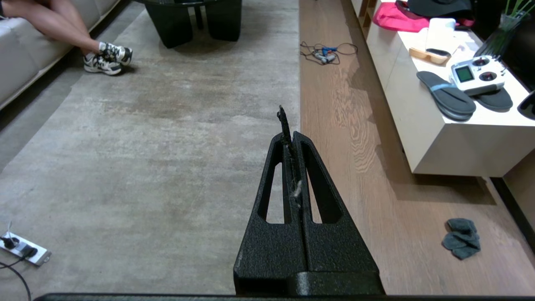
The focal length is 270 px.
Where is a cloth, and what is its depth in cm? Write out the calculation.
Pixel: (461, 239)
Endpoints: (442, 244), (476, 232)
Span in pixels = √((476 - 442)² + (244 - 232)²) = 36 px
True span ≈ 13.2 cm
Depth = focal length × true span / span in pixels = 270 × 13.2 / 36 = 99.0 cm
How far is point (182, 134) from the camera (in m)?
1.44
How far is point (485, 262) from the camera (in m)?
1.01
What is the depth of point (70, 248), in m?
1.05
